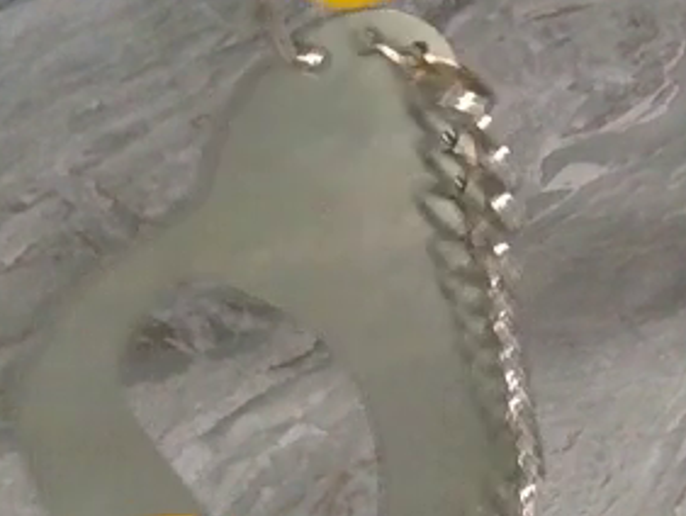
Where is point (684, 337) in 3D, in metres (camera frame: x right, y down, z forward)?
(0.142, 0.033, 0.383)

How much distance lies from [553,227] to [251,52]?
0.282 metres

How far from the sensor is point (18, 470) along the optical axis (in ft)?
1.344

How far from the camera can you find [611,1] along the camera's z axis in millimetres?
617

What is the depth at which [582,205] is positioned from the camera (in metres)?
0.461

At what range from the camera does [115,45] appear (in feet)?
2.285

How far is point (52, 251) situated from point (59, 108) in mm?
154

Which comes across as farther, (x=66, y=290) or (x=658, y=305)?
(x=66, y=290)

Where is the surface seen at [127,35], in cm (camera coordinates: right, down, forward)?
(-14.9, -15.8, 70.4)

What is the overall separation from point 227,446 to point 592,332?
15.6 cm

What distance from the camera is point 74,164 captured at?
582 millimetres

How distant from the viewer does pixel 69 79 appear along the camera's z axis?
66.8cm

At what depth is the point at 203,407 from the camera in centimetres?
41.3

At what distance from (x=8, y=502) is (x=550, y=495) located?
208 mm

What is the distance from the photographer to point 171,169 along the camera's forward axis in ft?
1.834
